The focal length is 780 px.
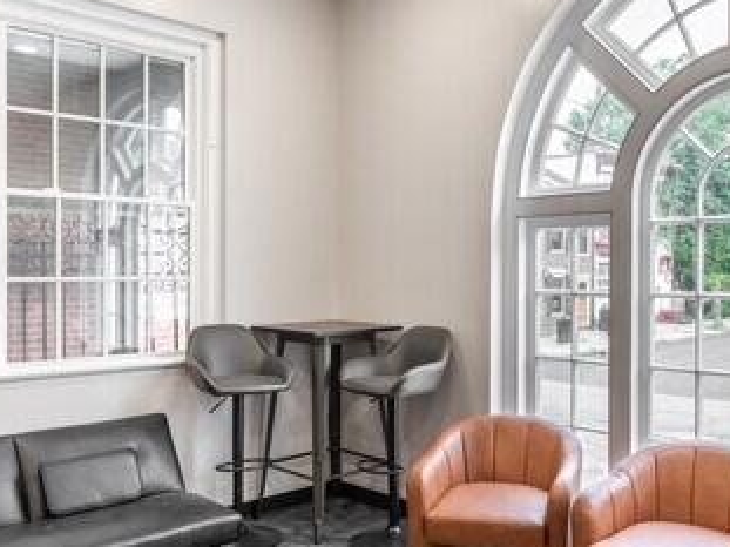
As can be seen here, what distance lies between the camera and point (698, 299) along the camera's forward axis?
332cm

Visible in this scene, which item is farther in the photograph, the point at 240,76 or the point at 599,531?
the point at 240,76

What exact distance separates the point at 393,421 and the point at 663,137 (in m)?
2.03

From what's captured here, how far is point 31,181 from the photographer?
3.93 meters

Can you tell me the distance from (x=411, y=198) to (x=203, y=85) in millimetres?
1330

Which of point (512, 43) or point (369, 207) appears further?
point (369, 207)

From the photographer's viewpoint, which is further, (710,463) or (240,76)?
(240,76)

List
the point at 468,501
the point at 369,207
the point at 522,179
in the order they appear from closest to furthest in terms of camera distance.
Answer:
the point at 468,501, the point at 522,179, the point at 369,207

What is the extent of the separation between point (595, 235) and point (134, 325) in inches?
96.1

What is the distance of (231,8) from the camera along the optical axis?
4527 millimetres

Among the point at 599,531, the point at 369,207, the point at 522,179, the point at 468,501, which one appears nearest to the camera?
the point at 599,531

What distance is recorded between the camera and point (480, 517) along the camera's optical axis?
3.19m

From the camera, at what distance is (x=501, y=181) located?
406 centimetres

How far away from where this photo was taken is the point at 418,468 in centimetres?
345

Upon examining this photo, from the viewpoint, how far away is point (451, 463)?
363cm

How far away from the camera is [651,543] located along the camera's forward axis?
2.78 meters

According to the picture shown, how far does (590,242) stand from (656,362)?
0.67 m

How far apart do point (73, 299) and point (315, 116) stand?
1.83 meters

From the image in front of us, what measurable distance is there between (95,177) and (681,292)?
2.95 metres

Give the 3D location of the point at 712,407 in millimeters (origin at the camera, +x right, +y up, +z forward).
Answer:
(1524, -585, 3282)

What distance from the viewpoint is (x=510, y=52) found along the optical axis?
3966 mm

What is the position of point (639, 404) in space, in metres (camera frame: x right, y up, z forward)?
(1.28, -0.61, 3.50)

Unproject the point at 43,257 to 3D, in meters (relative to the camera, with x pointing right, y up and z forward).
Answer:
(-1.55, 0.08, 3.97)
